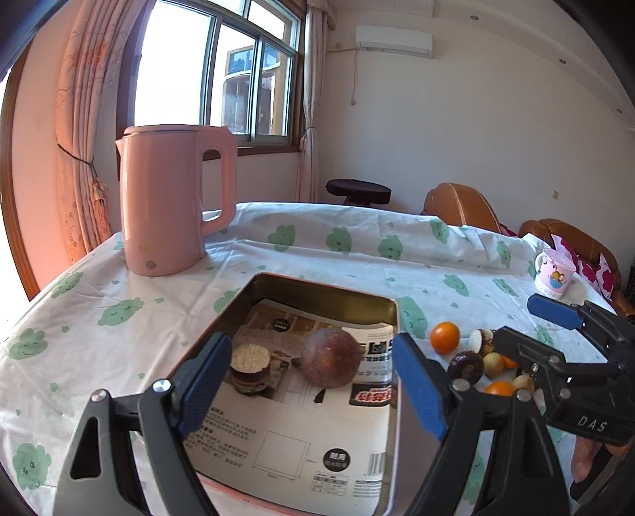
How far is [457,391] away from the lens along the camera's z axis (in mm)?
67

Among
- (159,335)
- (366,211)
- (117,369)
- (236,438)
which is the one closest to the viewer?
(236,438)

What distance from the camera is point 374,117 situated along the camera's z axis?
2.049 metres

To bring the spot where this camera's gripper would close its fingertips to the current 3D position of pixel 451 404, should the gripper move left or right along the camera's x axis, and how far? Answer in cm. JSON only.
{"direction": "right", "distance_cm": 4.9}

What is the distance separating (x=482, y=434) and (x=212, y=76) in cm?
171.5

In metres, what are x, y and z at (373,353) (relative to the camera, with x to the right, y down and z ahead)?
(0.060, 0.078, 0.217)

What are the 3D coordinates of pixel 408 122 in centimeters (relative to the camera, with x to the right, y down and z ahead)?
(98.5, -149.2, 195.5)

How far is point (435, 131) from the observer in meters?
1.897

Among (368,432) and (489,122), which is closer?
(368,432)

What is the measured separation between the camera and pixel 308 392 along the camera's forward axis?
0.181 metres

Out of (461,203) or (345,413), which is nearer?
(345,413)

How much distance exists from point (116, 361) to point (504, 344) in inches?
12.47

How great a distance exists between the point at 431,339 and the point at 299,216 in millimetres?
293

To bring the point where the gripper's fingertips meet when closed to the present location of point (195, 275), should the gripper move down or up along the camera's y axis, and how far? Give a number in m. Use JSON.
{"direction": "up", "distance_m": 0.029}

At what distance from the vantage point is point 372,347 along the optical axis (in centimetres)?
22.4

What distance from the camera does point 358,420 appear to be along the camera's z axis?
0.158 meters

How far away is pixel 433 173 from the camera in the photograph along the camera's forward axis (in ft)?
6.890

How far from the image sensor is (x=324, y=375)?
16.8 cm

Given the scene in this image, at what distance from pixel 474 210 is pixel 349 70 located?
6.444 feet

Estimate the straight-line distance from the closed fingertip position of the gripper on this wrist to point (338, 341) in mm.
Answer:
52

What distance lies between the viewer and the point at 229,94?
4.117 feet

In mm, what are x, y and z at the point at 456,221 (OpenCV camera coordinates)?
(864, -297, 1234)

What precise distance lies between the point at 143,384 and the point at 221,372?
0.133m

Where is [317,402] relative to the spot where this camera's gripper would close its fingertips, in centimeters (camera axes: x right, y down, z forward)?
(0.6, 6.9, 4.2)

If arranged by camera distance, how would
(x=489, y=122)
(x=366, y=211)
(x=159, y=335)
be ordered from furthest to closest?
1. (x=489, y=122)
2. (x=366, y=211)
3. (x=159, y=335)

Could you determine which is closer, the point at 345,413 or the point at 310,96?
the point at 345,413

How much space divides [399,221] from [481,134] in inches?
94.07
